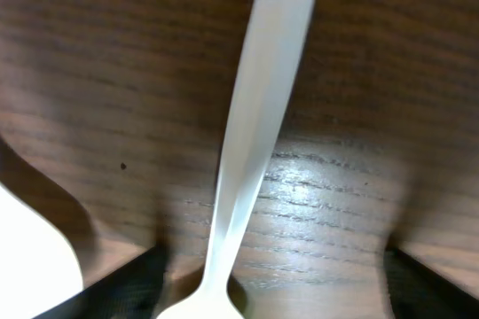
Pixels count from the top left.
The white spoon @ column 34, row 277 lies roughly 8 centimetres from the fingertips.
